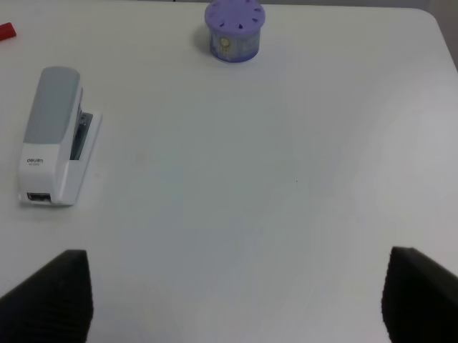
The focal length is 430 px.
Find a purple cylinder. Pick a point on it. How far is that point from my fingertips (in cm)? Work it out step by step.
Where the fingertips would meet: at (244, 284), depth ≈ 12.0 cm
Purple cylinder: at (235, 30), depth ≈ 51.1 cm
Forward = object depth - fingertip depth = 51.1 - 12.0 = 39.1 cm
Right of the fingertips ≈ 0.4 cm
Down from the fingertips ≈ -20.0 cm
Straight-line distance = √(forward² + right² + down²) = √(39.1² + 0.4² + (-20.0)²) = 43.9 cm
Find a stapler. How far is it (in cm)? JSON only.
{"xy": [54, 135], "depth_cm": 40.2}
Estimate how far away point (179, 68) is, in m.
0.567
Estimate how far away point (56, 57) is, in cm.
57.2
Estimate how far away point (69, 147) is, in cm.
42.0
